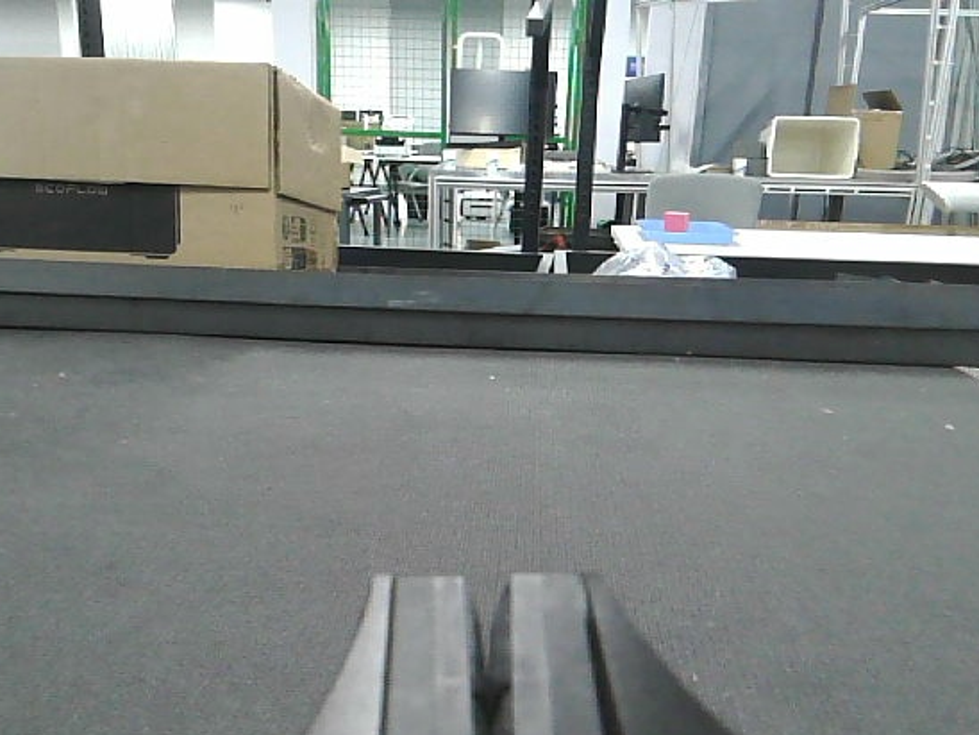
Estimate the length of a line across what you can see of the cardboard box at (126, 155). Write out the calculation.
Real span ≈ 20.5 cm
Edges: (123, 259), (130, 61)
Span in the image = √((130 − 123)² + (259 − 61)²) = 198 px
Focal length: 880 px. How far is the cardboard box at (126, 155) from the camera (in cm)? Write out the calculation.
Depth = focal length × real span / span in the image = 880 × 20.5 / 198 = 91.1 cm
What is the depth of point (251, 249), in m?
0.95
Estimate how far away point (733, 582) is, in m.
0.48
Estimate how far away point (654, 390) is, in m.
0.82
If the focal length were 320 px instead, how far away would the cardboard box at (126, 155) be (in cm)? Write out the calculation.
Depth = focal length × real span / span in the image = 320 × 20.5 / 198 = 33.1 cm
